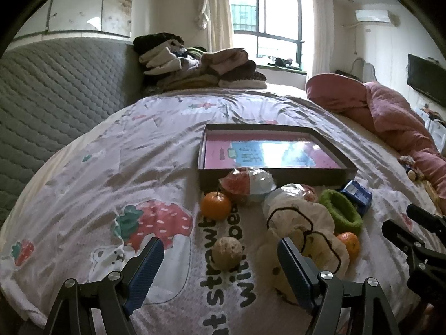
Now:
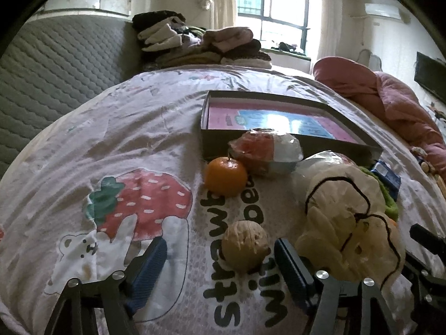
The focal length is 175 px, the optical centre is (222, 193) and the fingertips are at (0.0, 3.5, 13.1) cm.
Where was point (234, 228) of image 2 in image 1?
[219, 241]
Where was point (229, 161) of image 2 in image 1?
[218, 195]
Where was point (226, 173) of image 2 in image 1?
[215, 205]
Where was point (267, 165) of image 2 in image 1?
[245, 197]
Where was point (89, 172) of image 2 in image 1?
[112, 200]
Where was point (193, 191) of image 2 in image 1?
[193, 217]
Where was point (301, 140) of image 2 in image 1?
[275, 173]
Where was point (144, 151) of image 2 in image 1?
[154, 183]
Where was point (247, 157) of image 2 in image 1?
[230, 192]
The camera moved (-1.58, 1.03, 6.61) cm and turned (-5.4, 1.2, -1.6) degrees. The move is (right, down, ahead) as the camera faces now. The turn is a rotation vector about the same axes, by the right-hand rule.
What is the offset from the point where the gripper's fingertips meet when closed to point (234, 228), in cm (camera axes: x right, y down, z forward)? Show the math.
In image 1: (219, 241)
Lens distortion: small
Corrected for the turn = (219, 241) rotated by (5.4, -1.2, 1.6) degrees = (214, 224)
Shift in x = 214 - 234 = -20 px
Pixels from centre = 214 - 222 = -8 px
Depth = (focal length × move right - pixels from centre × move ahead) / shift = (175 × (-1.58) - (-8) × 6.61) / (-20) = (-276.5 - (-52.88)) / (-20) = -223.62 / (-20) = 11.2 cm
Right of the camera = (x - centre x) × depth / focal length = (234 - 222) × 11.2 / 175 = 0.8 cm
Down from the camera = (y - centre y) × depth / focal length = (228 - 193) × 11.2 / 175 = 2.2 cm
From the fingertips = (right, down, depth) - fingertips = (0.8, 2.2, 11.2) - (0.0, 3.5, 13.1) = (0.8, -1.3, -1.9) cm
If I closed now, would that point be between the fingertips? maybe
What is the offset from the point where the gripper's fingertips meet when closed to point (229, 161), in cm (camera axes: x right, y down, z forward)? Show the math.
In image 1: (218, 195)
Lens distortion: too large to triangulate
Estimated depth ≈ 15.0 cm
Right of the camera = (x - centre x) × depth / focal length = (229 - 222) × 15.0 / 175 = 0.6 cm
Down from the camera = (y - centre y) × depth / focal length = (161 - 193) × 15.0 / 175 = -2.7 cm
From the fingertips = (right, down, depth) - fingertips = (0.6, -2.7, 15.0) - (0.0, 3.5, 13.1) = (0.6, -6.2, 1.9) cm
If I closed now, would that point be between the fingertips? no
